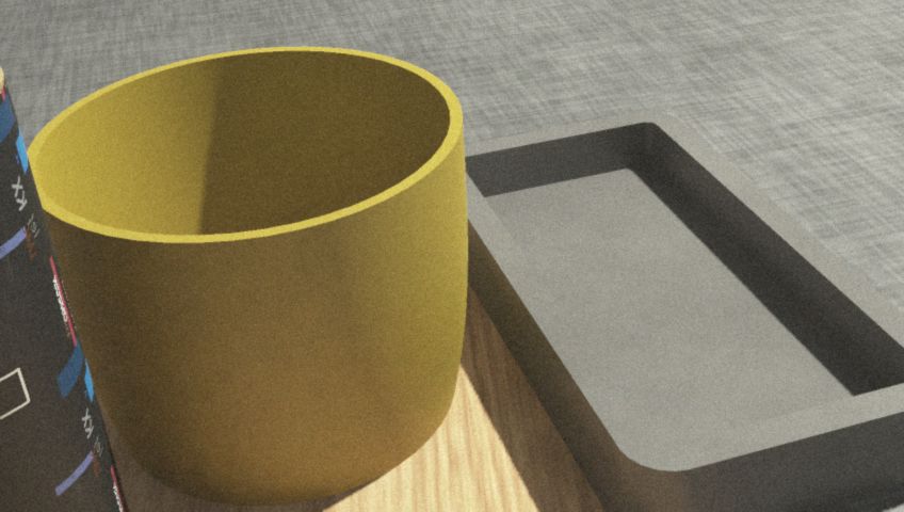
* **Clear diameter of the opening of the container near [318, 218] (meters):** 0.105 m
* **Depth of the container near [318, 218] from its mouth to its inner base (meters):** 0.080 m
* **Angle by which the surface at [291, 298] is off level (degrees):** 89°
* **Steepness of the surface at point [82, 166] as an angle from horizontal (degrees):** 90°
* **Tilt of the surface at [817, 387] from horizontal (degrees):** 0°
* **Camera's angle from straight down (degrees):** 58°
